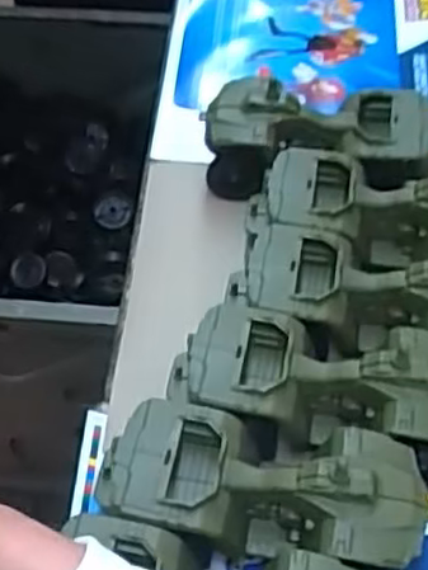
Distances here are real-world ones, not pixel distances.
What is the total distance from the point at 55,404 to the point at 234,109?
1.090ft

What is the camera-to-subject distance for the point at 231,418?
519 millimetres

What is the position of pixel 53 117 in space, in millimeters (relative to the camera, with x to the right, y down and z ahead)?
(-193, -201, 1044)

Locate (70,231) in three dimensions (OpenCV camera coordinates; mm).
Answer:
(-168, -62, 1008)

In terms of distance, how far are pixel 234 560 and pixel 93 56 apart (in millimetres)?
662

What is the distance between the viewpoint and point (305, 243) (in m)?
0.605

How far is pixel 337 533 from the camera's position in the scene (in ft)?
1.522

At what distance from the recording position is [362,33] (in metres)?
0.851

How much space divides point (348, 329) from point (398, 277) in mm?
47

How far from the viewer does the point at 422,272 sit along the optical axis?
57.2 cm

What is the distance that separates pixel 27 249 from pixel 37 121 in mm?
164

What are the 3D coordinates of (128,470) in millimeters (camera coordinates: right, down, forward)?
(-49, 106, 488)

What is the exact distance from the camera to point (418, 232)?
0.636 m

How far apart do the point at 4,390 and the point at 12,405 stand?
0.020 m

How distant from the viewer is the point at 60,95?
1035 mm

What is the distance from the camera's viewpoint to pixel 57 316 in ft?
2.343

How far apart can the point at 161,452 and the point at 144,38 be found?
2.018ft

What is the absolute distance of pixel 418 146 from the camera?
2.180ft
